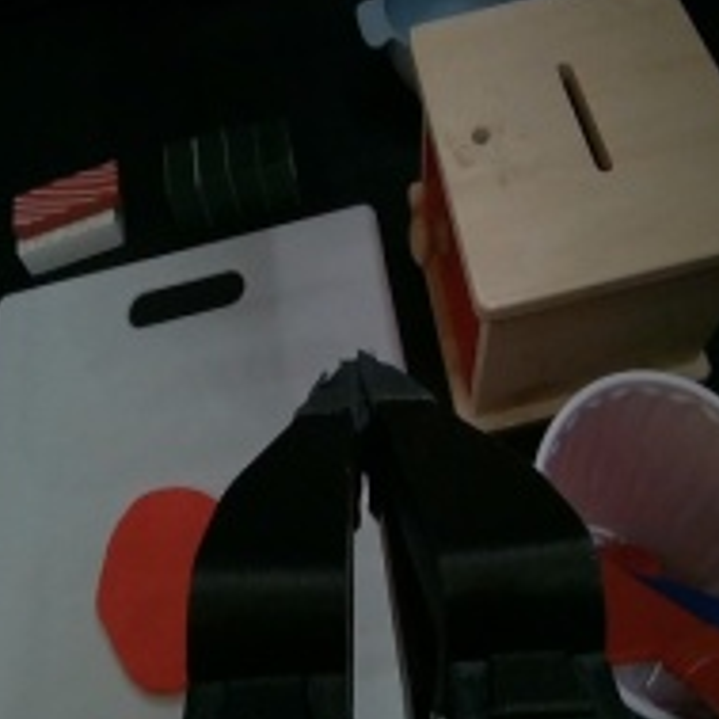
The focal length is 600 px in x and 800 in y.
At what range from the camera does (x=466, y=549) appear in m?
0.076

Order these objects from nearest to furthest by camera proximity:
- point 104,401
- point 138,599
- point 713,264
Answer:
point 713,264 < point 138,599 < point 104,401

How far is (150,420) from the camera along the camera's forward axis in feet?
1.193

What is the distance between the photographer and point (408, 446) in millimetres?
100

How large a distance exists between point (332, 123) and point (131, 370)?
0.210m

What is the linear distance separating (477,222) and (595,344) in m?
0.081

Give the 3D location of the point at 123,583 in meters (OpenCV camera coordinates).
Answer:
(-0.127, 0.091, 0.321)

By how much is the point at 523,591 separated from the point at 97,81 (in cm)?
53.5

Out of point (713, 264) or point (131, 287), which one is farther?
point (131, 287)

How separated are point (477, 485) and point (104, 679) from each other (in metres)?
0.284

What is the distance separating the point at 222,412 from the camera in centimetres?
36.3

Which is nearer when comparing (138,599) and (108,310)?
(138,599)

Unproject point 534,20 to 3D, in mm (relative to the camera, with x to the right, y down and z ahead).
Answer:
(103, -149, 346)

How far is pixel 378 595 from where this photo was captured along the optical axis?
0.317m

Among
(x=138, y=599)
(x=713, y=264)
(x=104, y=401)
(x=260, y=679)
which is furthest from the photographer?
(x=104, y=401)

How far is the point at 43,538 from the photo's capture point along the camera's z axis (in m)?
0.336

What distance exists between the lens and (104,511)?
0.341m

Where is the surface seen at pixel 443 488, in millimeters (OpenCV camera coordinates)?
(12, 14, 88)

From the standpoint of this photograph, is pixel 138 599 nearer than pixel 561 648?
No

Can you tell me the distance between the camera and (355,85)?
1.579ft

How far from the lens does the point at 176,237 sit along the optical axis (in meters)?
0.424

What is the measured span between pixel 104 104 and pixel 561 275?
0.398 m

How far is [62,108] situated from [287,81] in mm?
194
